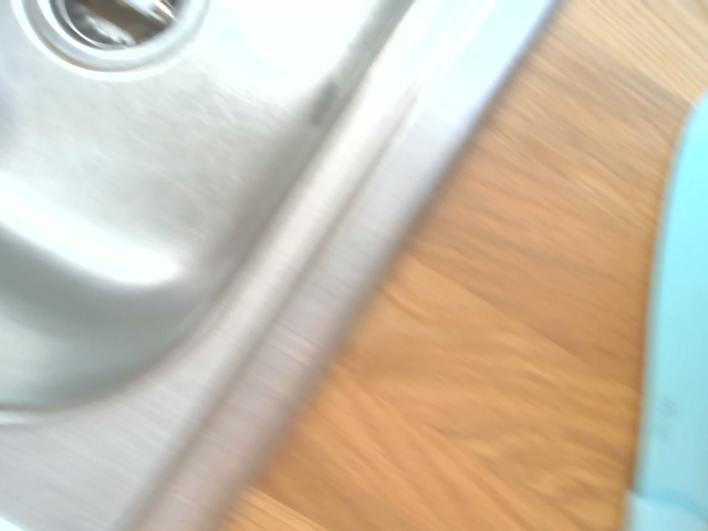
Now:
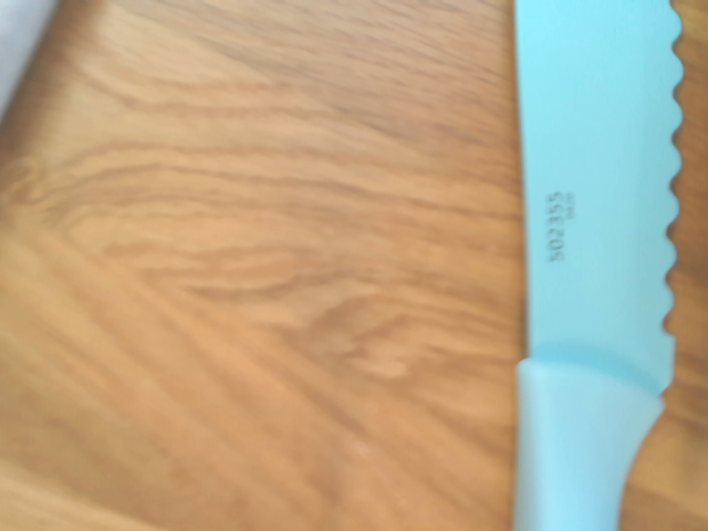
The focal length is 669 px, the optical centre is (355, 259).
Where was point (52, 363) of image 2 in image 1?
[350, 462]
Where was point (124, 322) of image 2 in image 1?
[394, 443]
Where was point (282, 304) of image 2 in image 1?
[488, 442]
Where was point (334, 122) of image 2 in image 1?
[533, 337]
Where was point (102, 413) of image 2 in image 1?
[374, 495]
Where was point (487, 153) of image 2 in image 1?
[623, 365]
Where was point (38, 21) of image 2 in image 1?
[375, 269]
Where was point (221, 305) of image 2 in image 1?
[452, 439]
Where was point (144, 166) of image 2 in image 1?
[418, 352]
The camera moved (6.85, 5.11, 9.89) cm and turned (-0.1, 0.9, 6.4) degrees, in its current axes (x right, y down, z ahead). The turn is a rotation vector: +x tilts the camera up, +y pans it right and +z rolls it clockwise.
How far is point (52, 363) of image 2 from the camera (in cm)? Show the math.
Same point in image 1: (350, 462)
Lens distortion: small
With the camera's turn undone = (350, 462) rotated by (0.1, -0.9, -6.4) degrees = (362, 461)
Disparity in x = 362 - 52 = 310 px
Pixels from centre = 362 - 355 = 7 px
Depth = (focal length · move right - pixels from centre · move ahead) / disparity = (669 · 6.85 - 7 · 9.89) / 310 = (4582.65 - 69.23) / 310 = 4513.42 / 310 = 14.6 cm
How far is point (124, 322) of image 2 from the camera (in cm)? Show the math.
Same point in image 1: (394, 443)
Lens distortion: small
With the camera's turn undone = (394, 443) rotated by (0.1, -0.9, -6.4) degrees = (404, 437)
Disparity in x = 404 - 124 = 280 px
Pixels from centre = 404 - 355 = 49 px
Depth = (focal length · move right - pixels from centre · move ahead) / disparity = (669 · 6.85 - 49 · 9.89) / 280 = (4582.65 - 484.61) / 280 = 4098.04 / 280 = 14.6 cm
